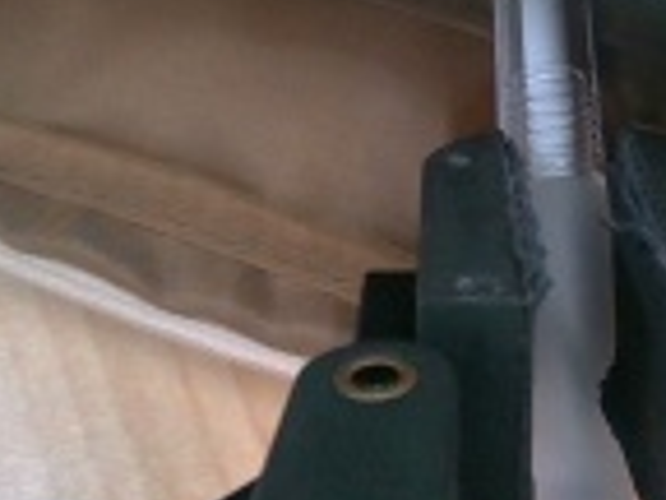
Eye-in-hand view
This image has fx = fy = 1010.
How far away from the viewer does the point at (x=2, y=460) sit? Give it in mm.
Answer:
~133 mm.
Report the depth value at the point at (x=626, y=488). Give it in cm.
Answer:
~8.7 cm.
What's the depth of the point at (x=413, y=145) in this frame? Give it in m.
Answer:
~0.128 m.
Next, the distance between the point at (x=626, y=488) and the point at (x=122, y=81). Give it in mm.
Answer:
~85 mm.
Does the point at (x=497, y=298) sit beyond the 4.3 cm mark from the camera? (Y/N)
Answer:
Y.
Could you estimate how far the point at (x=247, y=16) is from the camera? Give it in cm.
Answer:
~13.7 cm.
